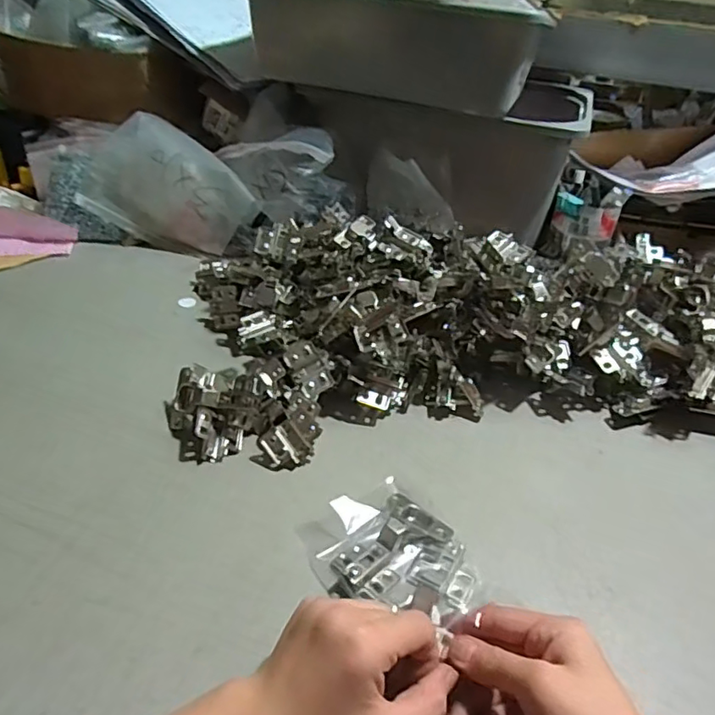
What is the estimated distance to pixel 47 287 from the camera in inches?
29.64

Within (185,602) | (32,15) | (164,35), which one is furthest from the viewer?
(32,15)

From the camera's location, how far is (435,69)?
71.5 centimetres

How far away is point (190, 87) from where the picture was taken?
96.7cm

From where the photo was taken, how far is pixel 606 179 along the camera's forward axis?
840 millimetres

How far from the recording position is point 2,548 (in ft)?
1.444

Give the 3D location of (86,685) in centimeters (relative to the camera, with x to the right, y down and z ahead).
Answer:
(-17.2, 20.9, 36.8)

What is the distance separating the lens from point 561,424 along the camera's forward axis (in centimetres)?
60.8

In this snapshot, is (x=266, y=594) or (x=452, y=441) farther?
(x=452, y=441)

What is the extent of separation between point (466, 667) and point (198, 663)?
17.5 centimetres

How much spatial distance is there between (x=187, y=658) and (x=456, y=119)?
2.281 ft

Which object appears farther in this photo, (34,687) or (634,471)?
(634,471)

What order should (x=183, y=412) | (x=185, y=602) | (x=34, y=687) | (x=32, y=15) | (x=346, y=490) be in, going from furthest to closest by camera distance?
1. (x=32, y=15)
2. (x=183, y=412)
3. (x=346, y=490)
4. (x=185, y=602)
5. (x=34, y=687)

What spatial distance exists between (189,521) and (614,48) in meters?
0.897

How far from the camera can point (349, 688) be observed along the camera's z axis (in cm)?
30.8

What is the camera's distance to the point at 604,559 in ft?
1.562

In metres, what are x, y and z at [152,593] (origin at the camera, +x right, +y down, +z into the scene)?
(-0.150, 0.172, 0.421)

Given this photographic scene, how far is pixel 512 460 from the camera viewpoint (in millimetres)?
562

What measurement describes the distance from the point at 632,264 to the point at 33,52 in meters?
0.920

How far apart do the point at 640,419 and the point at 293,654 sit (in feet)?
1.482

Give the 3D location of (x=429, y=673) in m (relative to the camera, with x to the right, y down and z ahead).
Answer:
(0.044, 0.190, 0.347)

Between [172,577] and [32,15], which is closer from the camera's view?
[172,577]

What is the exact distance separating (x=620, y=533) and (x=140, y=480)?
41.8 centimetres
